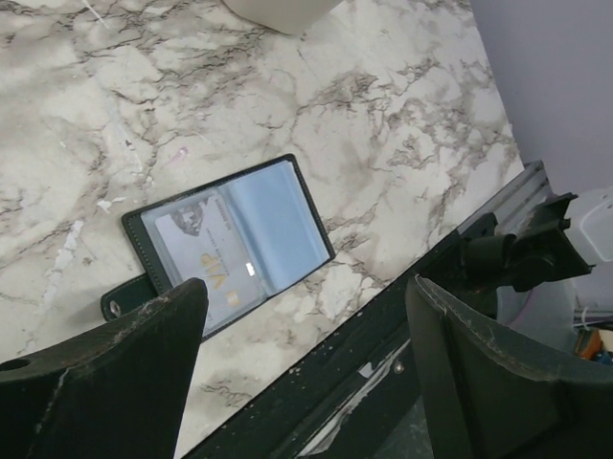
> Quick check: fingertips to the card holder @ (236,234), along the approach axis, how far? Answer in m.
0.123 m
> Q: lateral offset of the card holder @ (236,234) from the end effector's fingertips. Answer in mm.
Left 63 mm
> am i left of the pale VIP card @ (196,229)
Nope
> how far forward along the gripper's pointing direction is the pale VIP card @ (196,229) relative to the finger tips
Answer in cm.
11.4 cm
